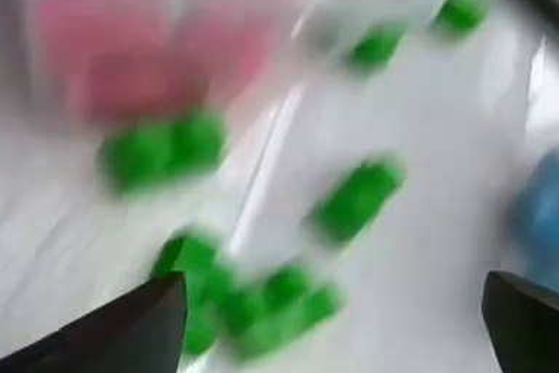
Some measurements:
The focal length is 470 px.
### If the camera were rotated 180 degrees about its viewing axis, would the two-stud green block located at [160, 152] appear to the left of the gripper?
no

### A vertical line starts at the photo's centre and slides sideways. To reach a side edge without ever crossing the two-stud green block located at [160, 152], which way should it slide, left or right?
right

